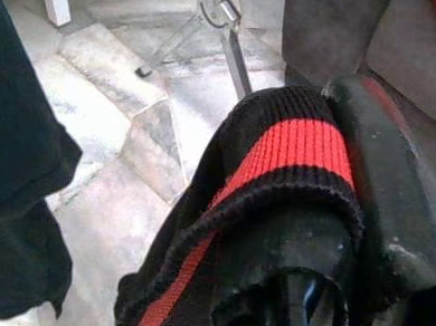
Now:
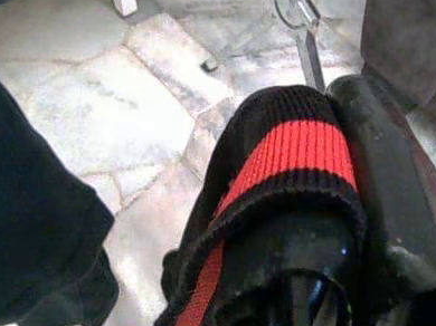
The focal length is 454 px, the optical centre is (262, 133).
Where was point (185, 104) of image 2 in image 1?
[120, 107]
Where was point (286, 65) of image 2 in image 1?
[216, 70]
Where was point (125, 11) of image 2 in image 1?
[59, 21]
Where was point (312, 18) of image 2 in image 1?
[234, 18]
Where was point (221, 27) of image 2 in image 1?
[154, 36]
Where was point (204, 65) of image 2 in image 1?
[138, 71]
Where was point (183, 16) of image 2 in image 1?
[117, 26]
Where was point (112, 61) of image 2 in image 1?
[47, 68]
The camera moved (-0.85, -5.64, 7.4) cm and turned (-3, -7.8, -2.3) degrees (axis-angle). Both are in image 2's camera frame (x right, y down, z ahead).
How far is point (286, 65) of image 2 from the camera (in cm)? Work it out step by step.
Same point in image 1: (216, 70)
Lens distortion: small
Corrected for the turn = (216, 70) rotated by (3, 7.8, 2.3) degrees = (281, 45)
Parallax in y = 45 - 65 = -20 px
Pixels from centre = 45 - 133 = -88 px
Depth = (focal length × move down - pixels from centre × move ahead) / parallax = (454 × (-5.64) - (-88) × 7.4) / (-20) = (-2560.56 - (-651.2)) / (-20) = -1909.36 / (-20) = 95.5 cm
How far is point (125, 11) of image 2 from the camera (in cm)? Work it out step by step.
Same point in image 1: (59, 21)
Lens distortion: small
Corrected for the turn = (59, 21) rotated by (3, 7.8, 2.3) degrees = (132, -5)
Parallax in y = -5 - 11 = -16 px
Pixels from centre = -5 - 133 = -138 px
Depth = (focal length × move down - pixels from centre × move ahead) / parallax = (454 × (-5.64) - (-138) × 7.4) / (-16) = (-2560.56 - (-1021.2)) / (-16) = -1539.36 / (-16) = 96.2 cm
